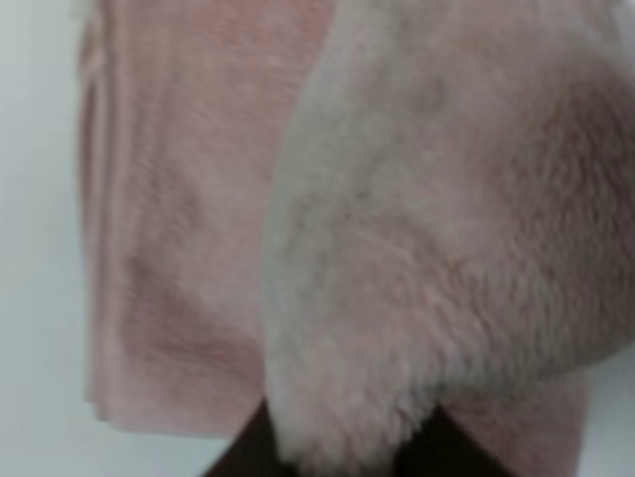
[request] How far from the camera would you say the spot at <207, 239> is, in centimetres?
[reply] ~20.3 centimetres.
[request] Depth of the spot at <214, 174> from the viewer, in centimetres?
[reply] ~20.2 centimetres.
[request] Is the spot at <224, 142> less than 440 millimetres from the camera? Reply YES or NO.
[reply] YES.
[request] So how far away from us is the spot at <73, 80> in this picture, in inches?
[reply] ~7.7 inches.
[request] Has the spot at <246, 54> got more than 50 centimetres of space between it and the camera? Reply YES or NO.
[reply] NO.
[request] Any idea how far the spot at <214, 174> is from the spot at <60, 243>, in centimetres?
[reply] ~5.9 centimetres.
